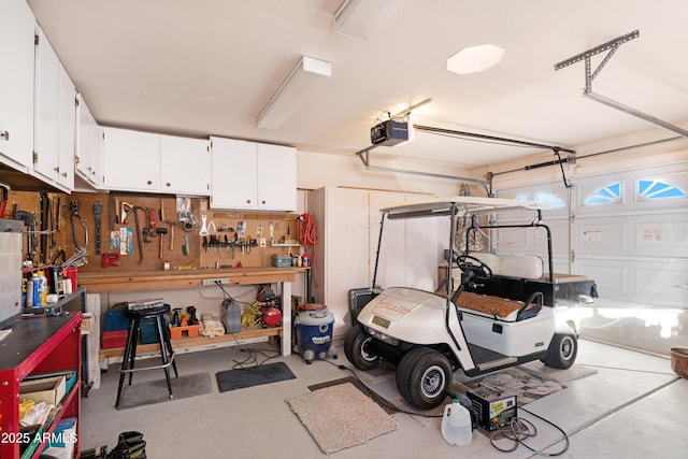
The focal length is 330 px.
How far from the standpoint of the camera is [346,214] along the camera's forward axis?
463cm

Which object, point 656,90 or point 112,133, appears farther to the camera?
point 112,133

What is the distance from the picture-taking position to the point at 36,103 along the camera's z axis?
1.85 metres

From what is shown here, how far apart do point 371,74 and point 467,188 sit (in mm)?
4339

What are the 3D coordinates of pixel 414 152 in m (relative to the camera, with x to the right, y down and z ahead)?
(1.08, -1.19, 5.14)

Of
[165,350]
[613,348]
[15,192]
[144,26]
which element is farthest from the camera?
[613,348]

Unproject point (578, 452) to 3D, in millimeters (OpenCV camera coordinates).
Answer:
(1592, 1508, 2268)

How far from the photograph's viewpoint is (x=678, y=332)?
397 centimetres

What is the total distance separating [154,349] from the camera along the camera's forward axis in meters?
3.43

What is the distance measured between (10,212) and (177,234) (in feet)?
5.71

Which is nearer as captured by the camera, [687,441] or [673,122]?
[687,441]

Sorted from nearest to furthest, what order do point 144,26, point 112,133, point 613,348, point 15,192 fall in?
1. point 144,26
2. point 15,192
3. point 112,133
4. point 613,348

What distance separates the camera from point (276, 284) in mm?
4527

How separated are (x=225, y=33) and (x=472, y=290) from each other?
3.83m

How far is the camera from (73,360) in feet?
6.70

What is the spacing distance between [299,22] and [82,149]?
2.20 m

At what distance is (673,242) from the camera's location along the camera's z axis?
13.1 feet

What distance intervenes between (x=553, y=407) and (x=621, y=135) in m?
3.67

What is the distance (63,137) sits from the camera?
7.65 ft

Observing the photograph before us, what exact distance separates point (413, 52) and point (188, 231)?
3.33 metres

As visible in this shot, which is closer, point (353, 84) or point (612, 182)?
point (353, 84)

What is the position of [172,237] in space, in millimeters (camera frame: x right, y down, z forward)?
(-2122, 93, 4141)

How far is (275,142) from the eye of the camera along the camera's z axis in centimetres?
456
